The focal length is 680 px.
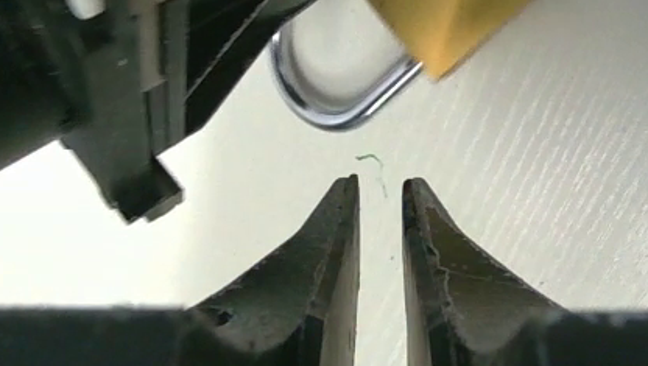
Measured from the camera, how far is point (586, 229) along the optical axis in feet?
0.647

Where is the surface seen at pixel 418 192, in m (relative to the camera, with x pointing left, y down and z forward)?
(-0.019, 0.002, 0.131)

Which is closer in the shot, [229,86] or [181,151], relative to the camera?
[229,86]

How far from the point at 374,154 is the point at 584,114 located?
0.077 metres

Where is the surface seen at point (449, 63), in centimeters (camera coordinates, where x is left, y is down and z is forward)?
(-3.6, -3.5, 19.0)

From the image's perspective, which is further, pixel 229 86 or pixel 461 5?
pixel 229 86

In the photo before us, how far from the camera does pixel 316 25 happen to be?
233mm

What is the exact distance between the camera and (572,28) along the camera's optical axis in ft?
0.585

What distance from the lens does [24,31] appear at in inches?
4.78

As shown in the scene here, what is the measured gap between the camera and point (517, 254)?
21.5 cm

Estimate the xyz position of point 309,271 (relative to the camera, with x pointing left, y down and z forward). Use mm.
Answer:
(2, 12, 94)

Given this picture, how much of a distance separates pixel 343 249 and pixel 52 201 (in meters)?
0.324

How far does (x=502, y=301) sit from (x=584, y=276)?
0.137m

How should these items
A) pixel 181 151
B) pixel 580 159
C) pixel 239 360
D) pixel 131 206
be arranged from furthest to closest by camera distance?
pixel 181 151 → pixel 580 159 → pixel 131 206 → pixel 239 360

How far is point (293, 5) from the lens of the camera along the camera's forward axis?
0.211 metres

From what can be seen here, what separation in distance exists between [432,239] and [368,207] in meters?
0.144

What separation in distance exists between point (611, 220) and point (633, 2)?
0.064 metres

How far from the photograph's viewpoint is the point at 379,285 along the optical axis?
257 millimetres

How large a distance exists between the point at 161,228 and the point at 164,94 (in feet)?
0.609

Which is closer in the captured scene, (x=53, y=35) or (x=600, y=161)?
(x=53, y=35)

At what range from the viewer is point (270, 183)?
0.275m

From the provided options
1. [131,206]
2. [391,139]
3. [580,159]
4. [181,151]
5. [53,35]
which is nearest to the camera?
[53,35]

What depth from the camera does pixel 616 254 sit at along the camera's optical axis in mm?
194
